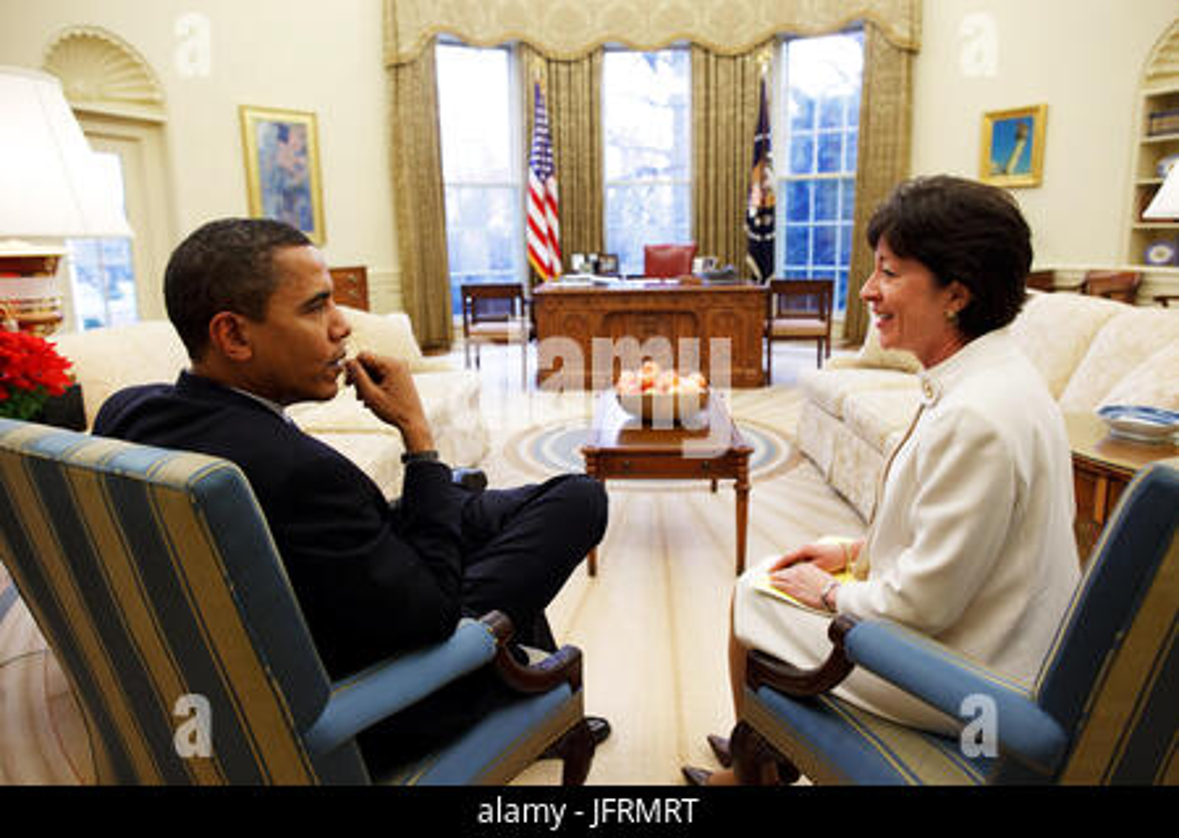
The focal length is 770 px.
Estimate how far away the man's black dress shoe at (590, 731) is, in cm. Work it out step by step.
Edge pixels: (543, 760), (597, 715)
Actual size parallel to the image plane ≈ 17.4 cm
Size in pixels = sqrt((597 - 543)^2 + (760 - 715)^2) = 70 px
Distance = focal length * actual size / size in pixels = 770 * 17.4 / 70 = 191.4 cm
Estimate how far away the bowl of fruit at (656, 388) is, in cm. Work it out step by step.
Edge pixels: (615, 383), (707, 407)
Actual size parallel to the image plane ≈ 39.4 cm
Size in pixels = sqrt((707 - 615)^2 + (407 - 383)^2) = 95 px
Distance = focal length * actual size / size in pixels = 770 * 39.4 / 95 = 319.3 cm
